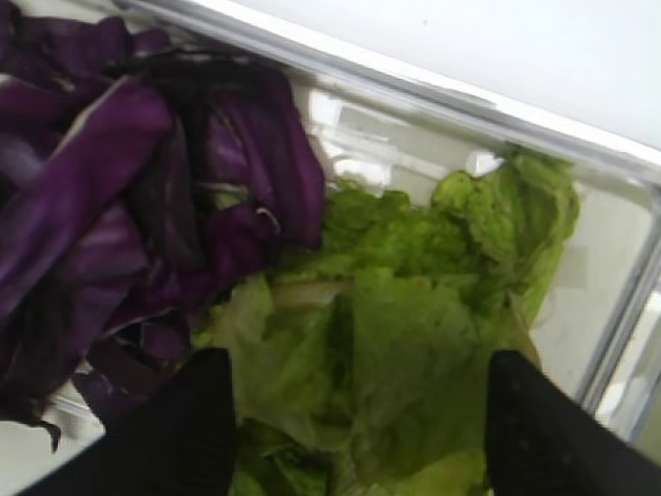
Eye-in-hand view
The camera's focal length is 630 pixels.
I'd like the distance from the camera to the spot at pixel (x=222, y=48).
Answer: ~14.2 cm
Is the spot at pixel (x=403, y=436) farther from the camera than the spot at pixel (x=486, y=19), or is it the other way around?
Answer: the spot at pixel (x=486, y=19)
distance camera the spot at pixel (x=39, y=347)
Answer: ~16.7 cm
